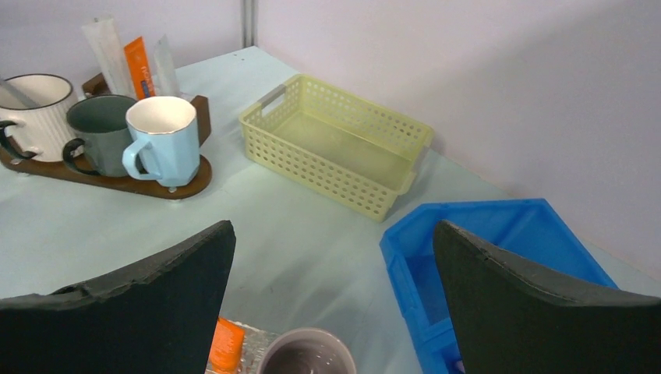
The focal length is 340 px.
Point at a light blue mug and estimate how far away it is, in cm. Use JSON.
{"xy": [161, 117], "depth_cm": 45.9}
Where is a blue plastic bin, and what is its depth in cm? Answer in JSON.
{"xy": [519, 224], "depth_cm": 50.3}
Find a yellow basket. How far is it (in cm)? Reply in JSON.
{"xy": [336, 142], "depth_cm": 66.6}
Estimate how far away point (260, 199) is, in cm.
53.8
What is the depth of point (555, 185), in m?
0.617
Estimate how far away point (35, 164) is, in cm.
47.5
